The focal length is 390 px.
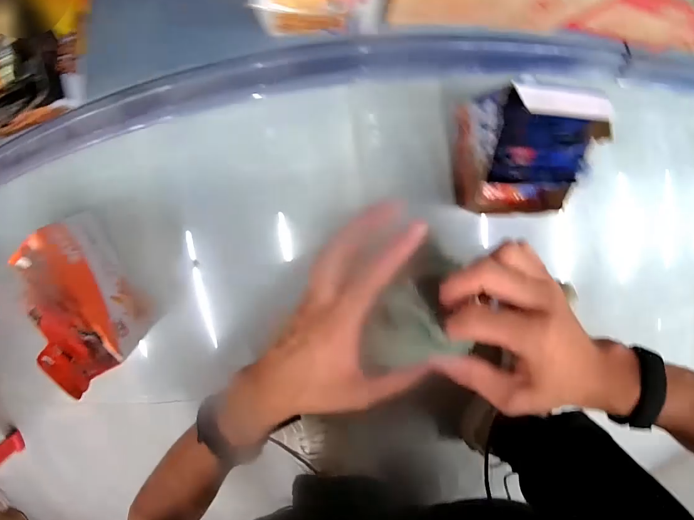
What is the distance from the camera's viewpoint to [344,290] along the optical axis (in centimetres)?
24.3

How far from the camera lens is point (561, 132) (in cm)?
34.0

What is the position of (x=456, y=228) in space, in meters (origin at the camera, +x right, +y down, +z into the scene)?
(0.139, -0.041, 0.479)

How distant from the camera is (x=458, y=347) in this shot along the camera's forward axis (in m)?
0.22

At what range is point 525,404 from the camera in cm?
20.7

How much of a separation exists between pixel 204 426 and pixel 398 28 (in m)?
0.35

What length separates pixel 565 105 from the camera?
0.28m

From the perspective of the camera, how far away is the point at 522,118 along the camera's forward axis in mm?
327

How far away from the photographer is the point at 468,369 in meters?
0.22

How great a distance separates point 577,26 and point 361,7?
0.611 ft

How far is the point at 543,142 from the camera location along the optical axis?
345 millimetres

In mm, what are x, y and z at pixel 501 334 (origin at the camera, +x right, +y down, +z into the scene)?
(84, 41, 197)

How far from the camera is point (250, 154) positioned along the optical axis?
0.43 metres

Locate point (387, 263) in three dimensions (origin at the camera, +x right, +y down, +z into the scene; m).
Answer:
(0.024, 0.002, 0.226)
